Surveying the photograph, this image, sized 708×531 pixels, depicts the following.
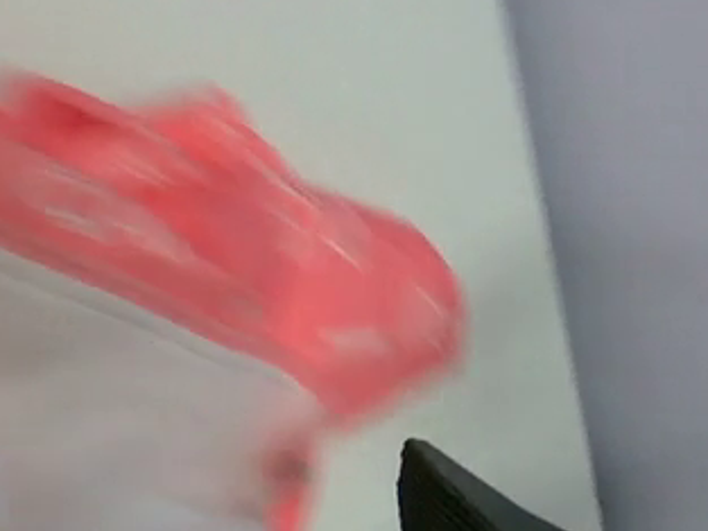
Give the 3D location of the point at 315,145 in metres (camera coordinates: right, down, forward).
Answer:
(-0.024, -0.069, 0.522)

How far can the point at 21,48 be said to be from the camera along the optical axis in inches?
15.29

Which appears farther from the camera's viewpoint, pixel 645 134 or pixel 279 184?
pixel 645 134

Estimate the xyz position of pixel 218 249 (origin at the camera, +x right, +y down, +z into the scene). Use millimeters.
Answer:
(-68, -8, 438)

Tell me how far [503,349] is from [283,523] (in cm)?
23.6

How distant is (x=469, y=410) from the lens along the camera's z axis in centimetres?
59.9

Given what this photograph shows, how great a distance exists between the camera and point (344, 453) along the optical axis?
50.2 centimetres

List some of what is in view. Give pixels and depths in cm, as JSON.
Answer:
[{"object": "jacket", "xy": [182, 184], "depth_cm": 42.6}]

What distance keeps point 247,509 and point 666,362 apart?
40.2 cm

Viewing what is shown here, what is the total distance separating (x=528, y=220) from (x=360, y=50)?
0.194 m

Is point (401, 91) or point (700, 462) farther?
point (700, 462)

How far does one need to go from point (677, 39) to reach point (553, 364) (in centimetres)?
24.7

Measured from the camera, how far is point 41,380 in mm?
359

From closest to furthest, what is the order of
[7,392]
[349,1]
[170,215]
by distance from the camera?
[7,392] → [170,215] → [349,1]

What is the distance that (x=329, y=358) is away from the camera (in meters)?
0.483

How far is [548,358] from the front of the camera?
2.219 feet

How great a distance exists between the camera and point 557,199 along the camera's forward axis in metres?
0.725

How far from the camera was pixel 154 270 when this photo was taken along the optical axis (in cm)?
40.7
